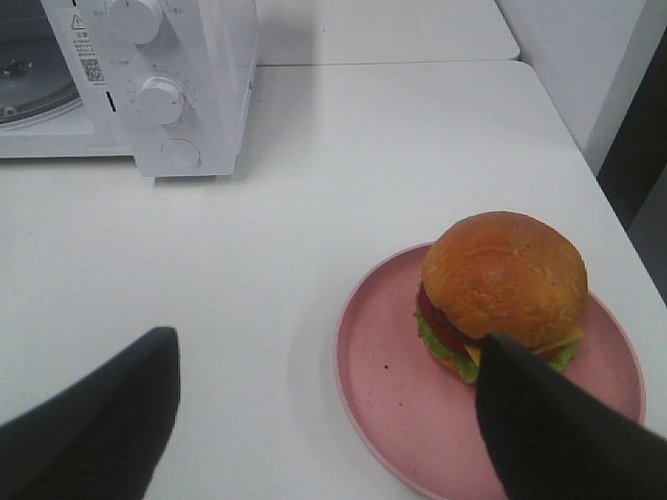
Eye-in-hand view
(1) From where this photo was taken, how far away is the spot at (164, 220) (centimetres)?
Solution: 49.2
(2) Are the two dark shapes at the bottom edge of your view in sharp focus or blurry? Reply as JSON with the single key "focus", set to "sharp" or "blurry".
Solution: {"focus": "blurry"}
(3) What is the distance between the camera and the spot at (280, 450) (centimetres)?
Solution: 34.3
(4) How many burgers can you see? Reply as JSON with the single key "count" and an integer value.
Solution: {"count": 1}
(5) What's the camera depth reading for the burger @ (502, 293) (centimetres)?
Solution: 32.4
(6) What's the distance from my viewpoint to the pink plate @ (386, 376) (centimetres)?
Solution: 37.5
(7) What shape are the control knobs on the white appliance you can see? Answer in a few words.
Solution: Round, like short cylinders
